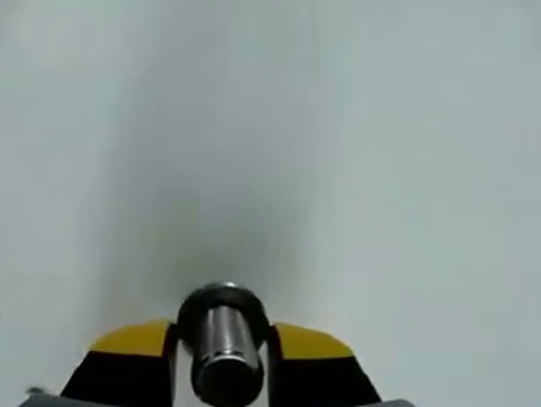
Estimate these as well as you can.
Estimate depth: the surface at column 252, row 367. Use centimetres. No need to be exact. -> The depth is 8 centimetres.
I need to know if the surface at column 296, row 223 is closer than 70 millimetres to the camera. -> No
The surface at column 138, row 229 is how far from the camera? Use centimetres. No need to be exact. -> Maybe 14 centimetres.
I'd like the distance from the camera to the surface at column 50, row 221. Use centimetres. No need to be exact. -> Maybe 13 centimetres.
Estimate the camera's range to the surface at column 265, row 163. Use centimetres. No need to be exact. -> 15 centimetres from the camera.
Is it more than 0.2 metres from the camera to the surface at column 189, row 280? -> No
